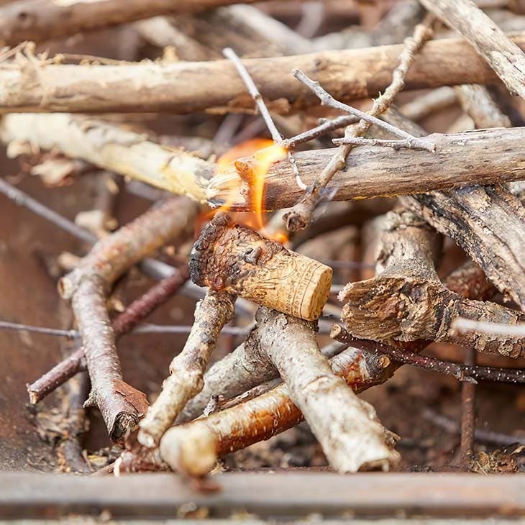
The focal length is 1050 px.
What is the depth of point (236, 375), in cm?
35.0
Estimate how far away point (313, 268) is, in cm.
31.7
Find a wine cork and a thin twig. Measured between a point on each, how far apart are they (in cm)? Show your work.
Wine cork: pixel (259, 269), depth: about 32.3 cm
Thin twig: pixel (360, 129), depth: about 34.4 cm
Gap in the image plane: about 5.7 cm
Depth gap = 34.4 - 32.3 = 2.1 cm
Straight-line distance = sqrt(gap in the image plane^2 + depth gap^2) = sqrt(5.7^2 + 2.1^2) = 6.1 cm
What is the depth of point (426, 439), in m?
0.449
